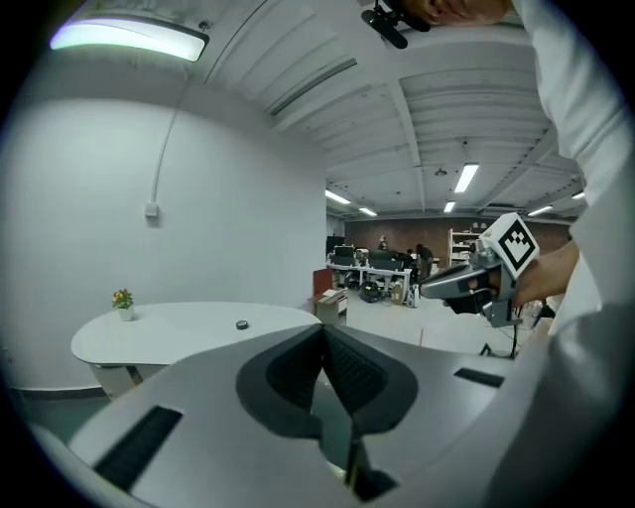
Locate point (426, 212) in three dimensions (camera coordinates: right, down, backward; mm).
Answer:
(3432, -1315, -4171)

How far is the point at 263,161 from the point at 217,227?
77.0cm

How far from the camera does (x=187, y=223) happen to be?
860 millimetres

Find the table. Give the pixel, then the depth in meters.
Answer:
(189, 326), 0.479 meters

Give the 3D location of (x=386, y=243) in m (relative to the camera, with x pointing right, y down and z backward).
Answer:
(2.154, -0.316, -4.618)

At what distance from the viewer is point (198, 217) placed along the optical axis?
92.1 cm

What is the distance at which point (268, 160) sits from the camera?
1.304 meters

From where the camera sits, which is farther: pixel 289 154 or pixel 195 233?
pixel 289 154

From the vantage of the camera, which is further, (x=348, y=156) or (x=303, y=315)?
(x=348, y=156)

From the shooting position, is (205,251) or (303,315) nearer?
(303,315)

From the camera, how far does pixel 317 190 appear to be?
1.866 m

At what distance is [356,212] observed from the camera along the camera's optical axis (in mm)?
4534

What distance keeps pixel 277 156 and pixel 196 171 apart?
81.2 centimetres

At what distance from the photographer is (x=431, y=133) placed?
4.440 feet

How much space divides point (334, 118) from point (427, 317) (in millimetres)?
3348

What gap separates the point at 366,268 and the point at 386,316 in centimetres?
128.8

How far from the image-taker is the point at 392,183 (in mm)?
2963

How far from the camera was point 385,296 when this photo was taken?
3.434 meters
